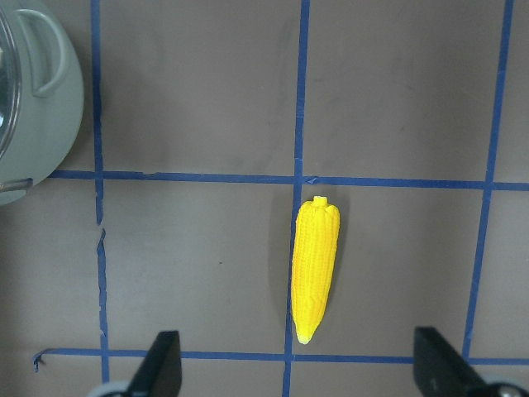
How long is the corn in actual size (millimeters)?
183mm end to end.
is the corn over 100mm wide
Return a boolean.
False
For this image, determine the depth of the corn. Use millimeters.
The corn sits about 432mm away.
